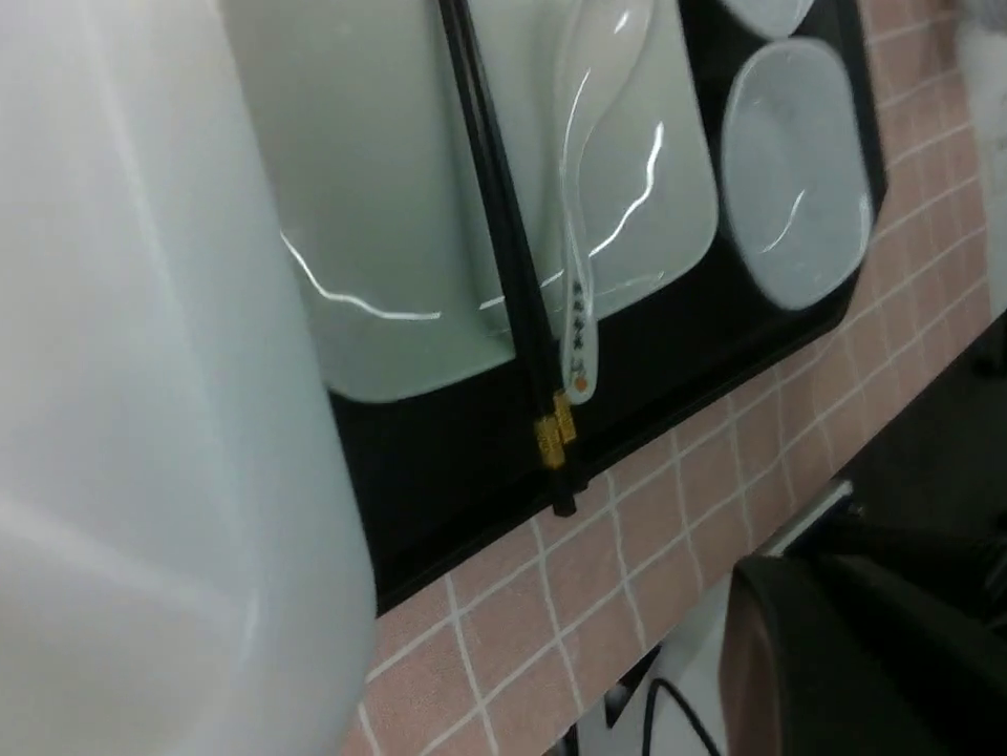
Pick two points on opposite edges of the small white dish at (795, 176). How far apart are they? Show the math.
Actual size ≈ 12.7 cm
Opposite edges: (769, 45), (816, 301)
Size in pixels = √((816 - 769)² + (301 - 45)²) = 260 px
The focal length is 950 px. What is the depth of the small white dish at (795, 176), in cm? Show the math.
Depth = focal length · actual size / size in pixels = 950 · 12.7 / 260 = 46.4 cm
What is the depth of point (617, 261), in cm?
39.0
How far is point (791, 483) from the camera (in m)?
0.507
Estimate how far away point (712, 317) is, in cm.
44.0
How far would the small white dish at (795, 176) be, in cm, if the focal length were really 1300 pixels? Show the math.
Depth = focal length · actual size / size in pixels = 1300 · 12.7 / 260 = 63.5 cm
